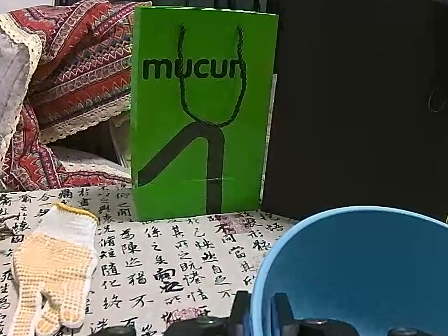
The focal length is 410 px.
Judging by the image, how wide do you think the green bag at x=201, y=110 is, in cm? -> 18.3 centimeters
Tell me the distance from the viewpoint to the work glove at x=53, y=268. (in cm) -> 39.8 centimeters
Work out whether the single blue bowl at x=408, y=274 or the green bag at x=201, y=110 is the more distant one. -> the green bag
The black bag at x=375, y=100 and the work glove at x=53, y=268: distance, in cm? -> 42.9 centimeters
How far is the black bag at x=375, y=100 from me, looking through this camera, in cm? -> 48.9 centimeters
